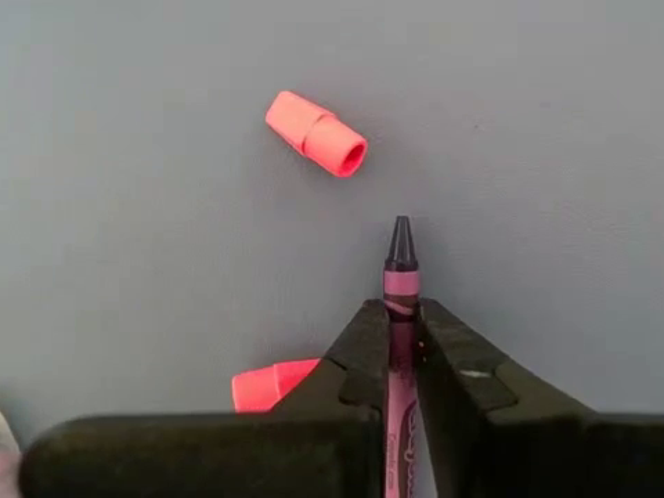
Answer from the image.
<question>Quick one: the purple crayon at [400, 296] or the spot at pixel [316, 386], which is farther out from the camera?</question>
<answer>the purple crayon at [400, 296]</answer>
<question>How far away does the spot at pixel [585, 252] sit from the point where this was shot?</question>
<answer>0.098 m</answer>
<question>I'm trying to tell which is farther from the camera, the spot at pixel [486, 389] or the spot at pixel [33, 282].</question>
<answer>the spot at pixel [33, 282]</answer>
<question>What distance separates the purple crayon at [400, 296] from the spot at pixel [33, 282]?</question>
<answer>0.095 m</answer>
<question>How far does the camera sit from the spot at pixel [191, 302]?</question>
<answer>0.115 m</answer>
